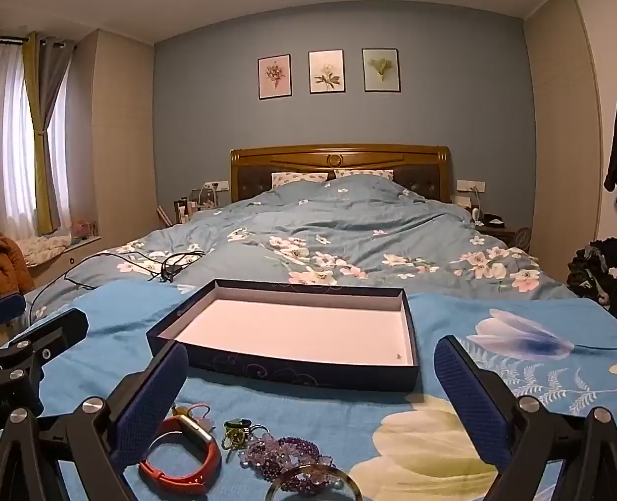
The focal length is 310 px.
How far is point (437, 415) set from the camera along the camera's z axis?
0.728 ft

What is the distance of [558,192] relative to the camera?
1699 millimetres

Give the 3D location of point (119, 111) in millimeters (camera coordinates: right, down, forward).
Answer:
(-1714, -1274, 2166)

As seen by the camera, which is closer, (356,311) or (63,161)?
(356,311)

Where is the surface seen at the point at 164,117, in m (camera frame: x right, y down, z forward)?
(-1.449, -1.351, 2.606)

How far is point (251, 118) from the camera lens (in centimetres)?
245.4

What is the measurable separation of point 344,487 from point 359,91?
254.4 centimetres

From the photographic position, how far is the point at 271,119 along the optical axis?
7.953 ft

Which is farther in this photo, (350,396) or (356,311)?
(356,311)

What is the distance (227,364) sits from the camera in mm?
289

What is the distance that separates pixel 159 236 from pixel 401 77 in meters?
2.131

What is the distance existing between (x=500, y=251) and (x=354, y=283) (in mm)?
550

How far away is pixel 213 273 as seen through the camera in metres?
0.700

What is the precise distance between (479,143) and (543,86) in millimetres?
839

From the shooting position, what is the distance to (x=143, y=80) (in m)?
2.370

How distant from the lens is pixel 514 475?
3.8 cm

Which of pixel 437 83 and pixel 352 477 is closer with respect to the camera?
pixel 352 477
